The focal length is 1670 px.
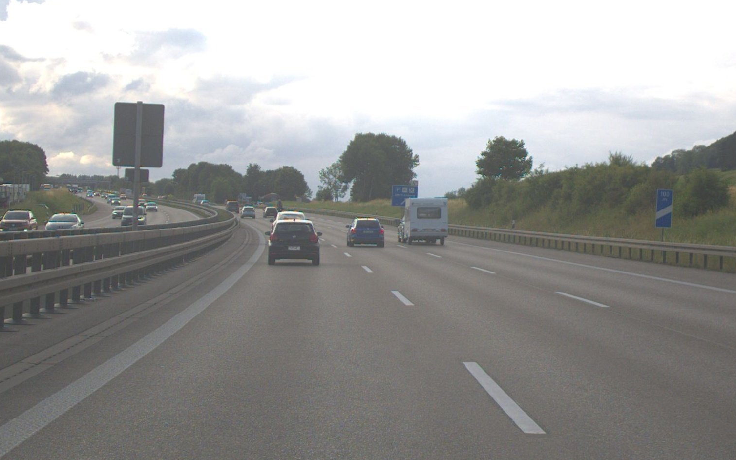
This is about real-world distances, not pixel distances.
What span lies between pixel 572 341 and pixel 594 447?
30.1ft

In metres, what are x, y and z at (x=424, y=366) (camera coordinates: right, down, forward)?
(0.57, 1.38, 16.93)

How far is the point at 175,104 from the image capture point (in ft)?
140

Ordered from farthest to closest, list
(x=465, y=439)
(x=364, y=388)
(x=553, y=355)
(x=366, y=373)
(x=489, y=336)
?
(x=489, y=336)
(x=553, y=355)
(x=366, y=373)
(x=364, y=388)
(x=465, y=439)

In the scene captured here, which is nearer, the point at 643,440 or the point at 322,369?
the point at 643,440

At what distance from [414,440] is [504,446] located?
25.8 inches

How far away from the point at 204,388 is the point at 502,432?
3.77 meters

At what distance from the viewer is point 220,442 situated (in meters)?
11.3

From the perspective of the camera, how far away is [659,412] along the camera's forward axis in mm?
13106

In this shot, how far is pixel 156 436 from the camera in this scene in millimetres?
11424

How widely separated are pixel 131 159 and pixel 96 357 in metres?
25.3

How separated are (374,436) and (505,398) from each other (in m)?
2.59

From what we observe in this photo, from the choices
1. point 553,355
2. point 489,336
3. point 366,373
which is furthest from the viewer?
point 489,336

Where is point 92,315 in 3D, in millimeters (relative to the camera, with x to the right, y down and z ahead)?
(-3922, 1208, 23838)

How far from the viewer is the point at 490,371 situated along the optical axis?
16468 mm

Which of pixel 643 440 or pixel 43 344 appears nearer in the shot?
pixel 643 440

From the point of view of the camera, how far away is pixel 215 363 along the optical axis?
17.1 meters

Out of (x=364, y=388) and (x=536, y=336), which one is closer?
(x=364, y=388)

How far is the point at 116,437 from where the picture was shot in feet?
37.2

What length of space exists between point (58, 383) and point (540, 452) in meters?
5.55

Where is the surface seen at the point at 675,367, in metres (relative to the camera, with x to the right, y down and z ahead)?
(3.16, 1.41, 17.19)

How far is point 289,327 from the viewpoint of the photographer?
74.8 feet

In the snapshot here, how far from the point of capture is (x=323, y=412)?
12909 mm
